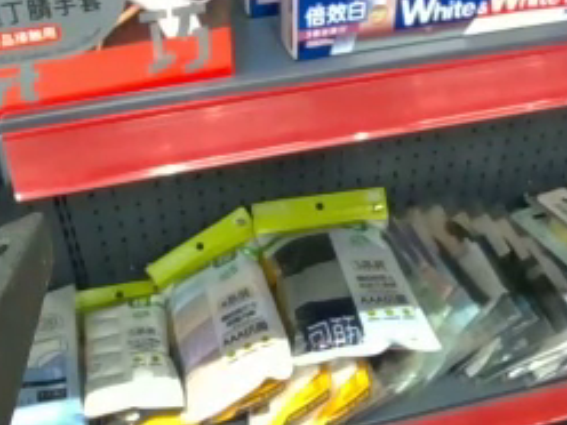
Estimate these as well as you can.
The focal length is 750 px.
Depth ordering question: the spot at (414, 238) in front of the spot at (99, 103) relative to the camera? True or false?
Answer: false
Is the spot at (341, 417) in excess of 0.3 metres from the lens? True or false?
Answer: true
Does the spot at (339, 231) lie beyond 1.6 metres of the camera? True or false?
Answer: false
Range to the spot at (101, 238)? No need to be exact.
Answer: about 0.86 metres
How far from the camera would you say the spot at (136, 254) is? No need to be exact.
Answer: about 0.89 metres
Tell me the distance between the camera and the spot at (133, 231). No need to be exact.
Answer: about 0.87 metres
